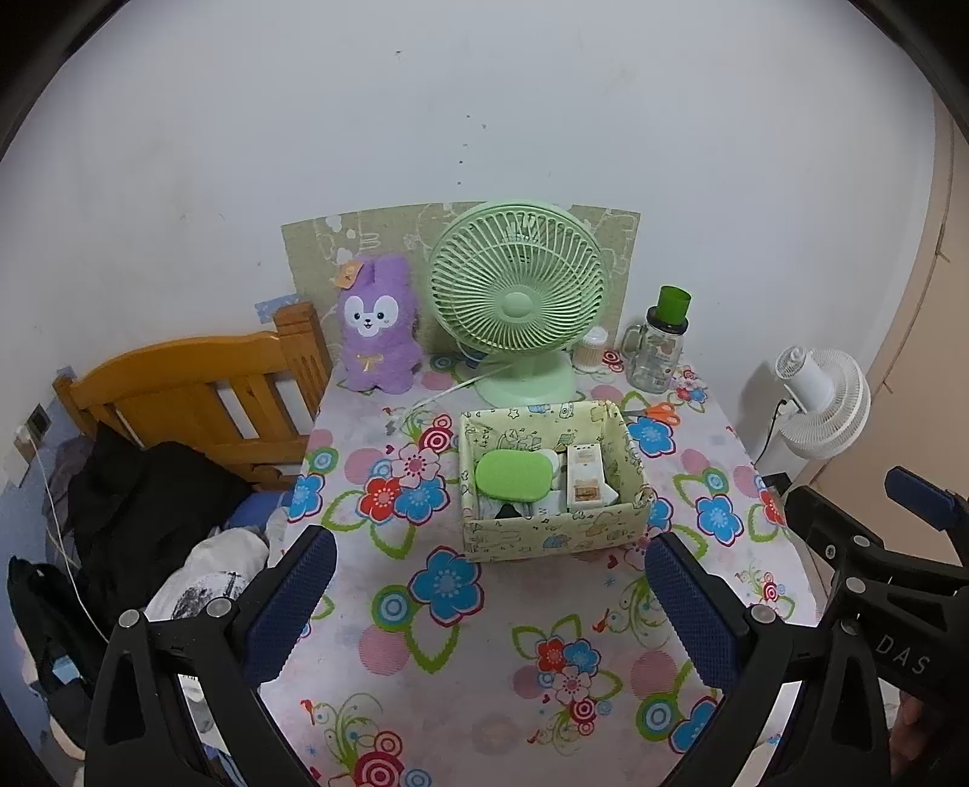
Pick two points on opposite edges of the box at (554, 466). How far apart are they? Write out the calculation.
Physical span ≈ 17.8 cm
Opposite edges: (549, 404), (562, 553)
Span in pixels = √((562 - 549)² + (553 - 404)²) = 150 px
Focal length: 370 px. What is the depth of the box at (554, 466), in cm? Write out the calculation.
Depth = focal length × physical span / span in pixels = 370 × 17.8 / 150 = 43.9 cm
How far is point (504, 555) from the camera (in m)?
0.393
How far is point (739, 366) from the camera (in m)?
0.785
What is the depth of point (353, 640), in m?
0.337
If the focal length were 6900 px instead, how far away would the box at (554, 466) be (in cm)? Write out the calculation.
Depth = focal length × physical span / span in pixels = 6900 × 17.8 / 150 = 818.8 cm
